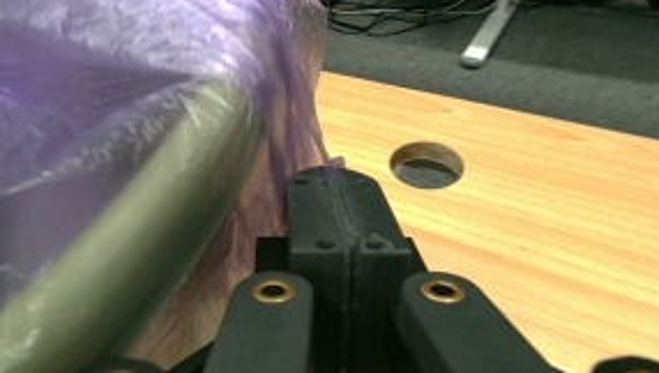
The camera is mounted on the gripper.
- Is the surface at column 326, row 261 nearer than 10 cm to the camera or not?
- Yes
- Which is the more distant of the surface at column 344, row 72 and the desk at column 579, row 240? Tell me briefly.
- Looks like the surface at column 344, row 72.
